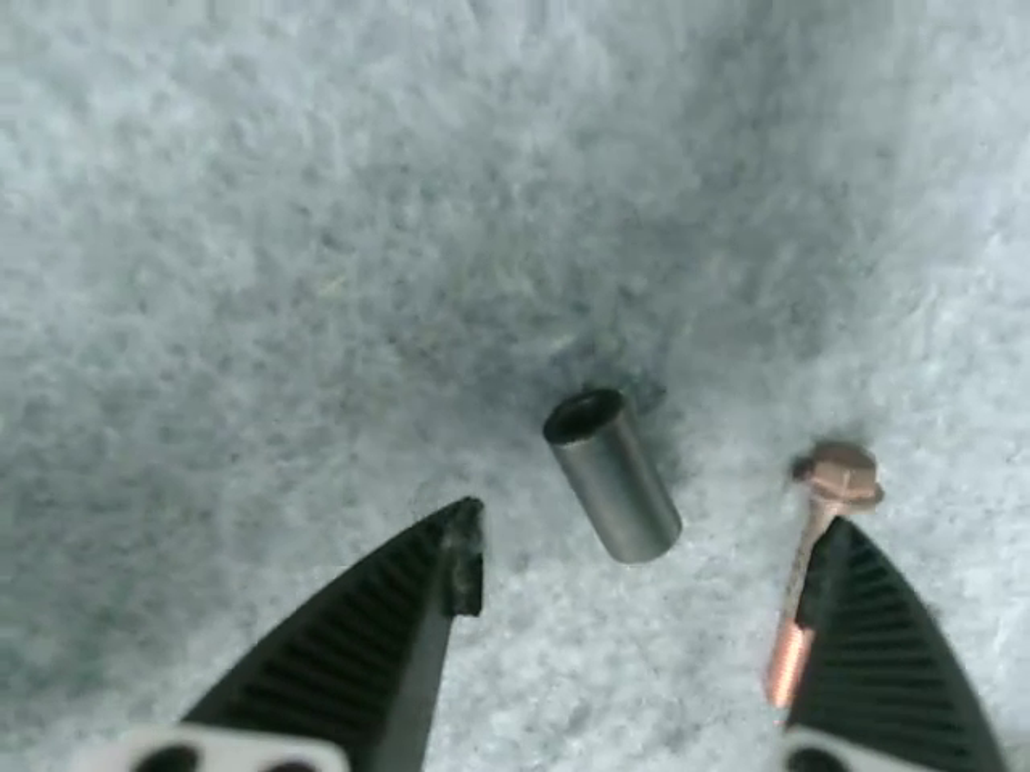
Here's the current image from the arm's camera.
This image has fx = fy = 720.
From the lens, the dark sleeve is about 145 mm away.
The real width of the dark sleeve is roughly 17 mm.
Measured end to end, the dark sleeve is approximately 40 mm.
